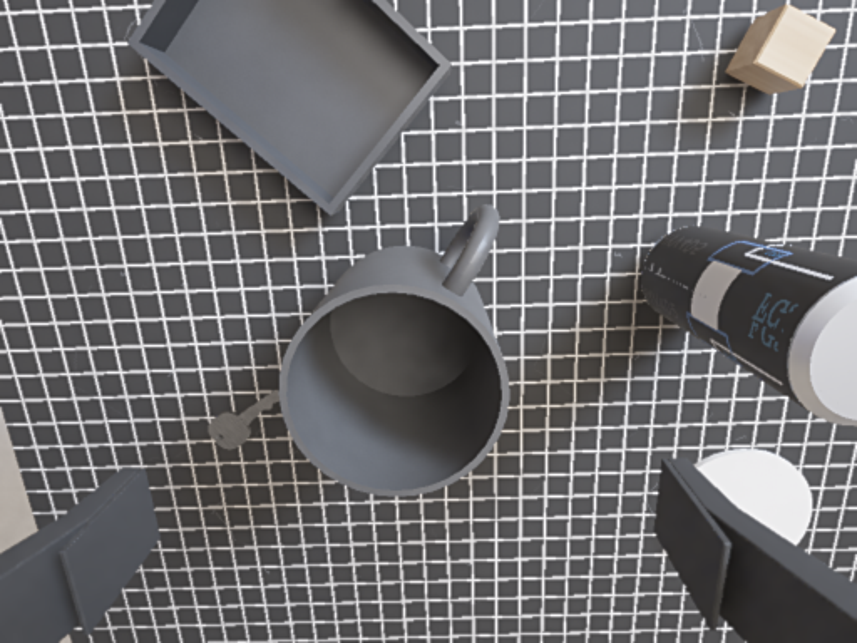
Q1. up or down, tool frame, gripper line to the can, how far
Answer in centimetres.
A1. up by 1.9 cm

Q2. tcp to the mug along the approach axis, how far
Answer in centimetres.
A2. 18.8 cm

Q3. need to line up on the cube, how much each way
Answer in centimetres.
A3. right by 16.2 cm, up by 11.7 cm

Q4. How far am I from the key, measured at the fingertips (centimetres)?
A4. 23.4 cm

